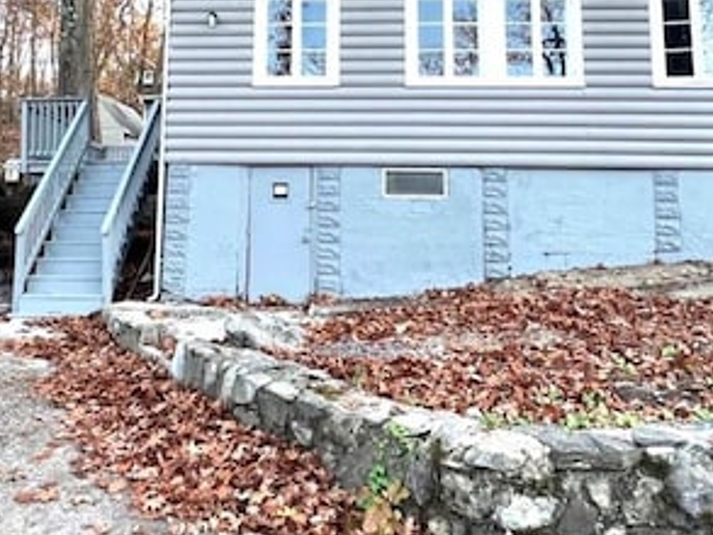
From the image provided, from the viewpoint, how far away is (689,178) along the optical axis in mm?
10041

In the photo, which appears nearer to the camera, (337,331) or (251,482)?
(251,482)

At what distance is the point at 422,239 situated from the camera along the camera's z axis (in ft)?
33.1

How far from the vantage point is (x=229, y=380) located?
5.22m

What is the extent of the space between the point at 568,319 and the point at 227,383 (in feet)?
10.9

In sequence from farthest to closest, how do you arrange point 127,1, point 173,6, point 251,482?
point 127,1 > point 173,6 > point 251,482

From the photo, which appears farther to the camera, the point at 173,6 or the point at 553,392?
the point at 173,6

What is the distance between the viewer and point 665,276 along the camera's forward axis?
9.39 meters

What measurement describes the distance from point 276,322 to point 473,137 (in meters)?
4.21

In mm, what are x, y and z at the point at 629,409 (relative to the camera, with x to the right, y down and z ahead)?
(1419, 717, 4296)

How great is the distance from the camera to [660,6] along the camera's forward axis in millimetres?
9944

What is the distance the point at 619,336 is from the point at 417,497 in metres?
3.05

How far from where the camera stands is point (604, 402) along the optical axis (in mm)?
4413

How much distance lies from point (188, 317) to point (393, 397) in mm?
3468

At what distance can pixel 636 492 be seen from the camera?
3605 mm

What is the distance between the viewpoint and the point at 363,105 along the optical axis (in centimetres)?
996

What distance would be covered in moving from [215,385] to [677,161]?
718 cm

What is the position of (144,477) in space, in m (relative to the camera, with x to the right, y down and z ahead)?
(-1.22, 1.17, 4.45)

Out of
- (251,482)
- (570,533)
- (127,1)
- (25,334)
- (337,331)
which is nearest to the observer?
(570,533)

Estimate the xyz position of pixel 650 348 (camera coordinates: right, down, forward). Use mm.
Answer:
(2085, 542, 5781)

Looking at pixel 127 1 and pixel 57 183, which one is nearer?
pixel 57 183

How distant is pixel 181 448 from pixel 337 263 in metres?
5.52

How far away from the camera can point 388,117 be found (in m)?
9.97
